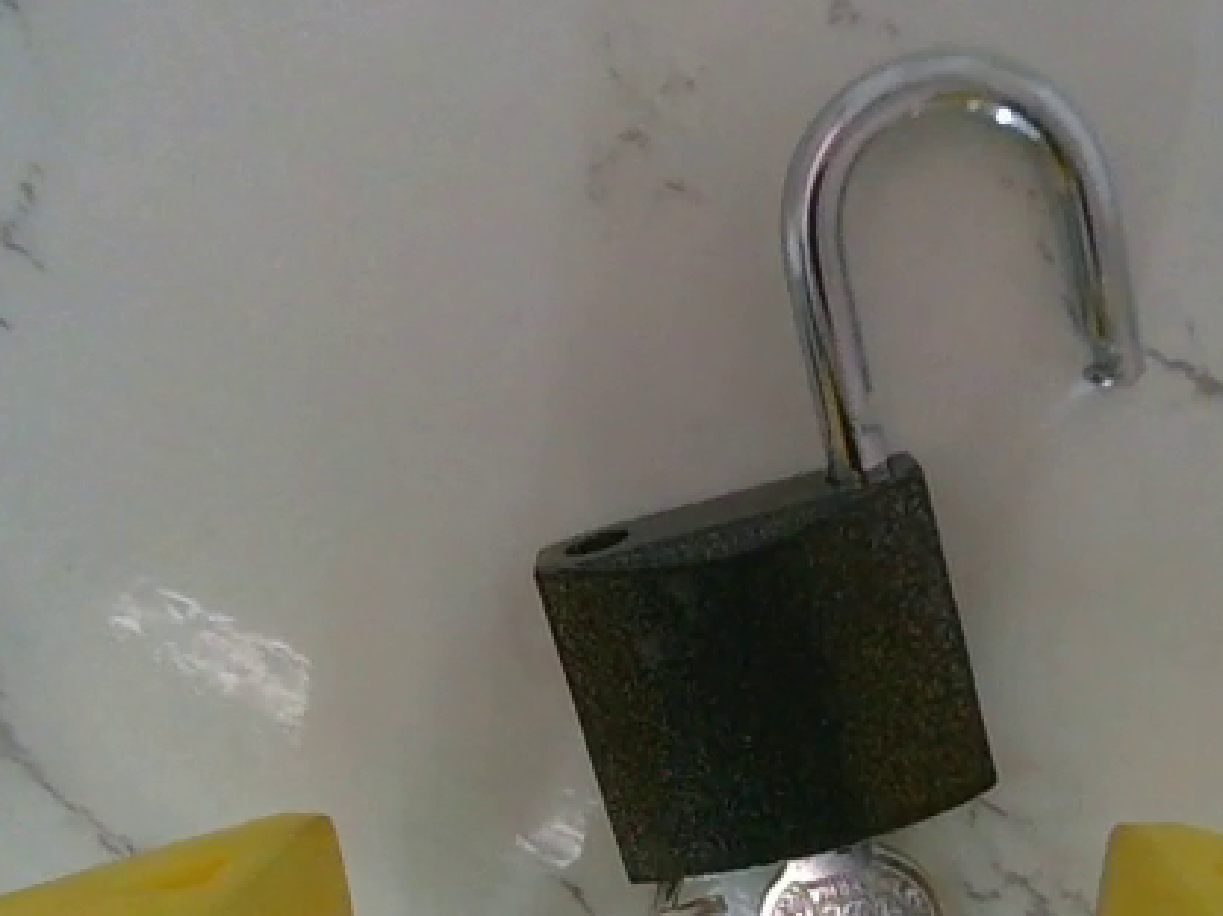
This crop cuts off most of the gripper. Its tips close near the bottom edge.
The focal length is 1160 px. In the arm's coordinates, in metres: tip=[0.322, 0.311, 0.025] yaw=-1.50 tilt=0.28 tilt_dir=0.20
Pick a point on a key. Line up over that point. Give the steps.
Key: at (850, 914)
Where the gripper would land: (722, 878)
Error right in the picture ≈ 0.012 m
Error up in the picture ≈ -0.007 m
Picture right, in the arm's axes = (cos(yaw), sin(yaw)) = (cos(-1.50), sin(-1.50)) = (0.071, -0.997)
Picture up, in the arm's axes = (-sin(yaw), cos(yaw)) = (0.997, 0.071)
Move = error right · picture right + error up · picture up = 0.012 · (0.071, -0.997) + (-0.007) · (0.997, 0.071) = (-0.006, -0.012) m
New position = tip + move = (0.322, 0.311) + (-0.006, -0.012) = (0.316, 0.299) m
Length of the move = √((-0.006)² + (-0.012)²) = 0.013 m
Lined up before the move (within 0.02 m)? 0.013 < 0.02, so yes
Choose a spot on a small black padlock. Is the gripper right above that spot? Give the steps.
Small black padlock: at (767, 673)
Where the gripper would land: (722, 878)
Error right in the picture ≈ 0.004 m
Error up in the picture ≈ 0.018 m
Picture right, in the arm's axes = (cos(yaw), sin(yaw)) = (cos(-1.50), sin(-1.50)) = (0.071, -0.997)
Picture up, in the arm's axes = (-sin(yaw), cos(yaw)) = (0.997, 0.071)
Move = error right · picture right + error up · picture up = 0.004 · (0.071, -0.997) + 0.018 · (0.997, 0.071) = (0.018, -0.003) m
New position = tip + move = (0.322, 0.311) + (0.018, -0.003) = (0.340, 0.308) m
Length of the move = √(0.018² + (-0.003)²) = 0.018 m
Lined up (within 0.02 m)? 0.018 < 0.02, so yes
